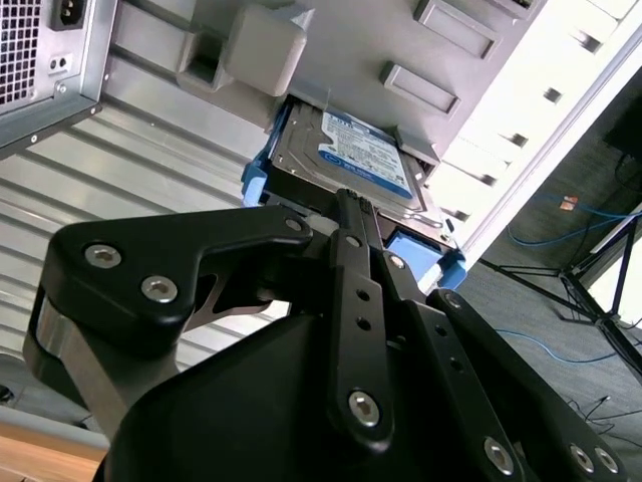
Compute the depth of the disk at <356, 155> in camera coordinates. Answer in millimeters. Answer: 235 mm.
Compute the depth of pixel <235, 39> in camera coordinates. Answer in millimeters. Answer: 162 mm.
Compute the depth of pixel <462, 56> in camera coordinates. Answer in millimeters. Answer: 285 mm.
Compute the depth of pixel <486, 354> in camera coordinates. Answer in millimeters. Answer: 101 mm.
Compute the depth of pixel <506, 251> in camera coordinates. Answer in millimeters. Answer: 1380 mm.
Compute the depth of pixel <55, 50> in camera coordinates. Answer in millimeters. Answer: 258 mm.
